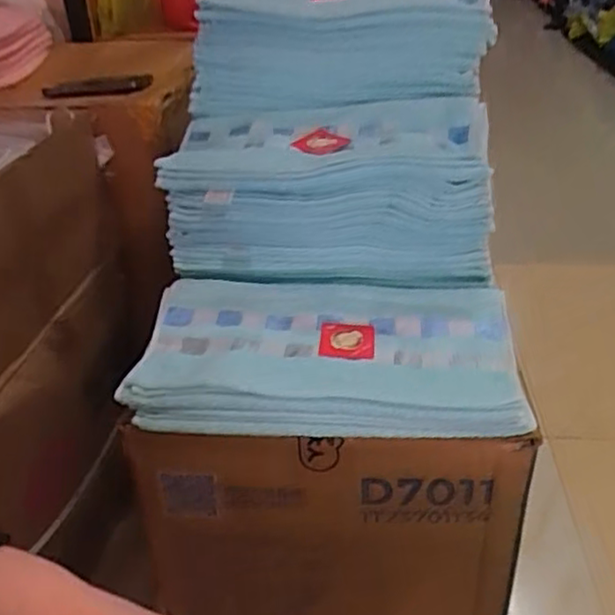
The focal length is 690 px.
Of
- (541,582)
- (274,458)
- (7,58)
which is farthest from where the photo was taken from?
(7,58)

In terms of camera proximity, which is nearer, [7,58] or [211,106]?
[211,106]

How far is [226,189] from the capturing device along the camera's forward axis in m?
0.698

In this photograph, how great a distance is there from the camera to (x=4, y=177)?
0.769 m

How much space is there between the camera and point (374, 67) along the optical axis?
2.680 ft

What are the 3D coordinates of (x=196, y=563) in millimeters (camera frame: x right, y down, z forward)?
(-115, 264, 720)

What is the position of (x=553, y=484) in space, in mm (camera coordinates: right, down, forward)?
(369, 265, 1025)

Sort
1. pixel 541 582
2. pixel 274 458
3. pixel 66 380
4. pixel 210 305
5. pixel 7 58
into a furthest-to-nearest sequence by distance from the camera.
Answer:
pixel 7 58 → pixel 541 582 → pixel 66 380 → pixel 210 305 → pixel 274 458

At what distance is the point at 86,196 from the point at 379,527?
52.0 cm

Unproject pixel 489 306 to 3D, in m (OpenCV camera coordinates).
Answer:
(0.174, -0.001, 0.650)

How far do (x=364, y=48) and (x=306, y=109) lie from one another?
99 millimetres

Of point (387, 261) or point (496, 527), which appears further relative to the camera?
point (387, 261)

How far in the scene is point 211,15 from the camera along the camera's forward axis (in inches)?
31.08

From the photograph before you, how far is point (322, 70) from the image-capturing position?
80.3 cm

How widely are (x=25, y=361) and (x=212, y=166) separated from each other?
0.308m

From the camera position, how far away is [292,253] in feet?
2.386

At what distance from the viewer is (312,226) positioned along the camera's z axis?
70.7 centimetres

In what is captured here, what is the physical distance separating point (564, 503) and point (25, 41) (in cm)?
110.9

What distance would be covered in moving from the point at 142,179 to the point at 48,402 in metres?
0.353

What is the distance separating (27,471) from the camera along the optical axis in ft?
2.384

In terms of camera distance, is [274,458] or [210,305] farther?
[210,305]

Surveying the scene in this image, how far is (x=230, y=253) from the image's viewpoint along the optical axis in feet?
2.422

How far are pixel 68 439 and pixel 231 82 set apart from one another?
45.0 centimetres
